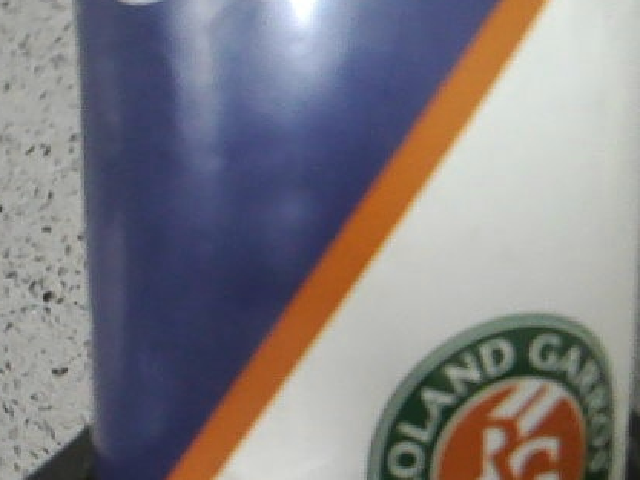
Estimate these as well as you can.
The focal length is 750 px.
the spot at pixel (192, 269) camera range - 74 millimeters
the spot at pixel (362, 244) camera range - 71 millimeters
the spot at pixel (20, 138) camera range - 173 millimeters
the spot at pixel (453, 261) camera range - 71 millimeters
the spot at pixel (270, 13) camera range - 69 millimeters
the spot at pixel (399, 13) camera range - 67 millimeters
